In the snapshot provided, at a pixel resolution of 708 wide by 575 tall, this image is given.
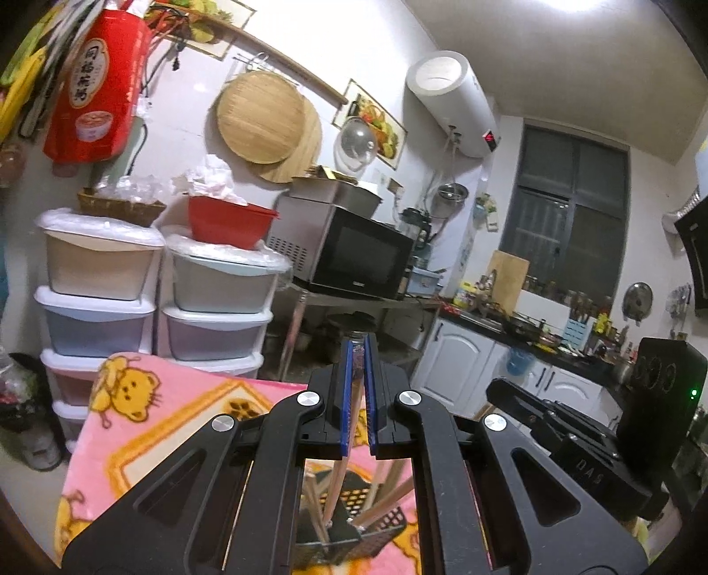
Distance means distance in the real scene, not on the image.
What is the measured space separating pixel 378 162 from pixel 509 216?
1.364m

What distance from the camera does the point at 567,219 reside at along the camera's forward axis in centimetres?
179.2

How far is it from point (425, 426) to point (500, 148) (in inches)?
105.90

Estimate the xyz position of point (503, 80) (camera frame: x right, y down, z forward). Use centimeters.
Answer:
(126.7, -170.1, 155.9)

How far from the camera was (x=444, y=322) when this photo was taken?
173.0 centimetres

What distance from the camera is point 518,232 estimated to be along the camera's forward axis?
6.908 ft

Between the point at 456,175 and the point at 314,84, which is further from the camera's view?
the point at 456,175

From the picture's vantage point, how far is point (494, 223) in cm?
207.9

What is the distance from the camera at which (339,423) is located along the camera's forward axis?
2.74 inches

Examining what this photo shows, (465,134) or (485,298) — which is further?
(485,298)

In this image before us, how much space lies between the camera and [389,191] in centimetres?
160.1

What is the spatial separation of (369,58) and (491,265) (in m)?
1.758

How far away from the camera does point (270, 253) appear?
73.7 cm

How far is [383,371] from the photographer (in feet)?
0.305

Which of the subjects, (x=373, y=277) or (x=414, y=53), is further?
(x=414, y=53)

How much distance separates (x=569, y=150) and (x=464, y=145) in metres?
1.229

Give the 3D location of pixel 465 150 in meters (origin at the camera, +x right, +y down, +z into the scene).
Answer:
(0.870, -1.022, 1.811)
